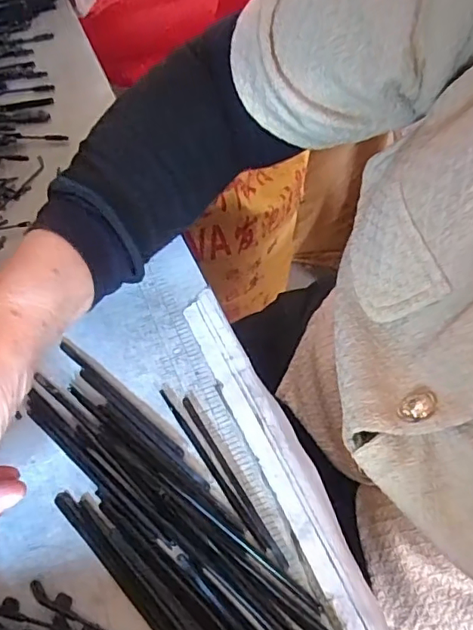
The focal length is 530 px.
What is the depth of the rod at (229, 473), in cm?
27.7
